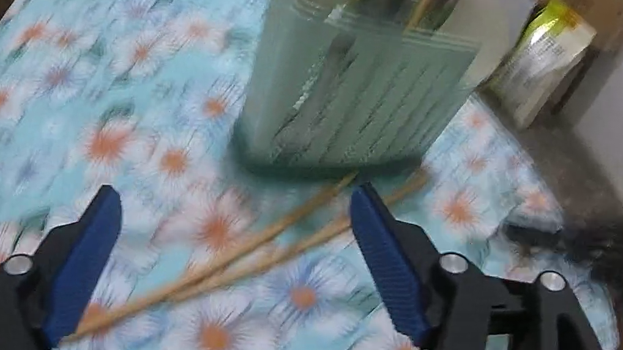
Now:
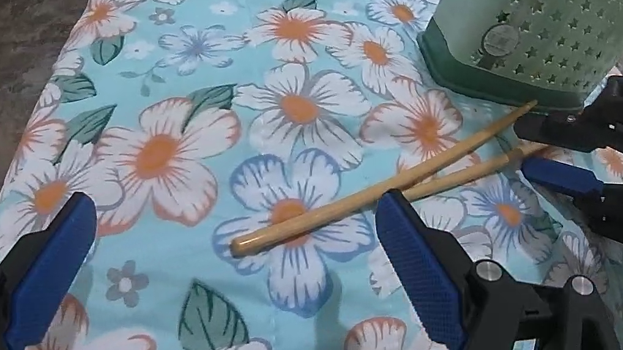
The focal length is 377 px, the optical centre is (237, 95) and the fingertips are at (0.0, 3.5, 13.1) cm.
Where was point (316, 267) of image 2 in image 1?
out of view
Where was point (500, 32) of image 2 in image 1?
[290, 131]
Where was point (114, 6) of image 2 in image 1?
out of view
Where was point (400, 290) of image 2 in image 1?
out of view
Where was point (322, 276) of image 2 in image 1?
out of view
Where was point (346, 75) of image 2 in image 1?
[141, 191]
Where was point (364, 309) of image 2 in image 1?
out of view
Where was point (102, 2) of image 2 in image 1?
out of view
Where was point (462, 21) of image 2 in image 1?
[258, 120]
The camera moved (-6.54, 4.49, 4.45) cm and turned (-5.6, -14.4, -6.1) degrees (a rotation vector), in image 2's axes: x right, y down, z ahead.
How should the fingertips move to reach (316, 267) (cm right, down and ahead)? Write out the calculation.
In image 1: out of view, so can't triangulate
Estimated depth: about 13.5 cm
Right of the camera: about 3.1 cm
Down from the camera: about 6.8 cm
Offset = (right, down, depth) - fingertips = (3.1, 6.8, 13.5) - (0.0, 3.5, 13.1) = (3.1, 3.3, 0.4) cm
Between the fingers? no
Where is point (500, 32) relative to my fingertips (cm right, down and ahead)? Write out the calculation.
In image 1: (290, 131)
Lens distortion: too large to triangulate
Estimated depth: about 18.6 cm
Right of the camera: about 16.0 cm
Down from the camera: about -3.8 cm
Offset = (right, down, depth) - fingertips = (16.0, -3.8, 18.6) - (0.0, 3.5, 13.1) = (16.0, -7.3, 5.5) cm
Between the fingers? no
